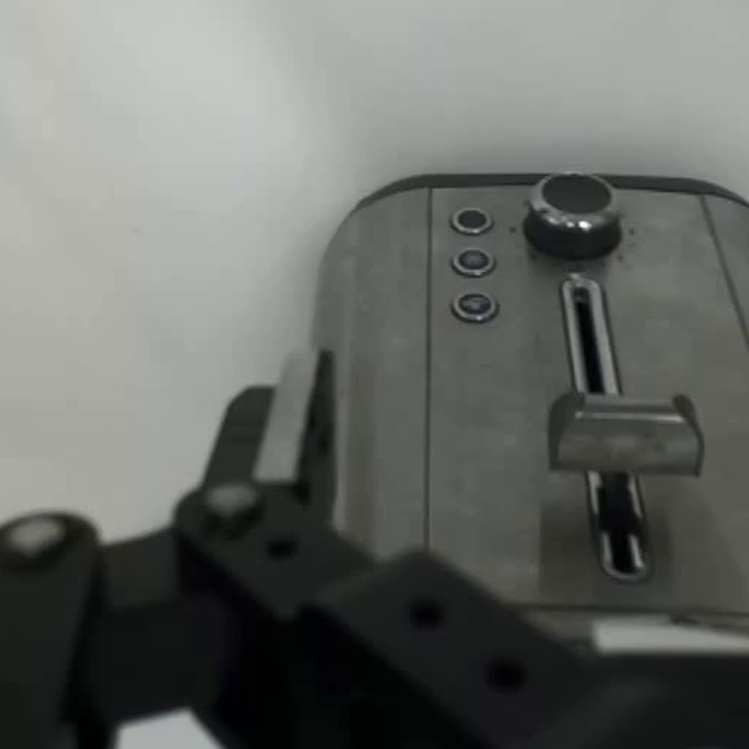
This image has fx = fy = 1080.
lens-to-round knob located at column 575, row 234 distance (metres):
0.281
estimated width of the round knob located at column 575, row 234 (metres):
0.023
